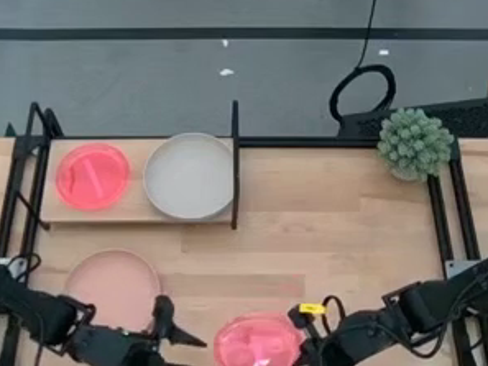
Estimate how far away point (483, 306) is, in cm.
89.6
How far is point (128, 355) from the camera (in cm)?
79.4
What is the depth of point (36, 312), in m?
0.751
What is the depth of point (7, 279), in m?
0.724
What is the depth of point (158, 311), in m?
0.805
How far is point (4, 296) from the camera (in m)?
0.722
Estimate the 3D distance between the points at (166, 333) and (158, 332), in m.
0.014
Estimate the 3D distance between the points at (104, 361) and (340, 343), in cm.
34.1
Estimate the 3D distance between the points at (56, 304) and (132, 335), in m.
0.126
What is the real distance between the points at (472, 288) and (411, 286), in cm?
8.2
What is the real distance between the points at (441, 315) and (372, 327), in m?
0.106
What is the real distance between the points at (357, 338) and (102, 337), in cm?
34.5
